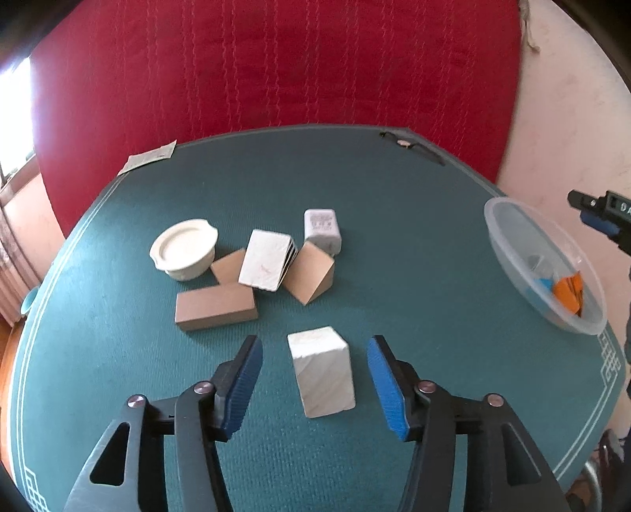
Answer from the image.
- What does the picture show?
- A robot gripper reaches over a green table with white and tan blocks, a small white lidded tub and a clear plastic container, with a red cloth behind.
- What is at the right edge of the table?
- a clear plastic tub
- What is the distance between the camera and the cream lid @ (185,247)?
- 185 millimetres
- How much is the distance from the cream lid @ (185,247) to the point @ (322,228)?
- 118 millimetres
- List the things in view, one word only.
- blocks
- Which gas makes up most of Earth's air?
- nitrogen
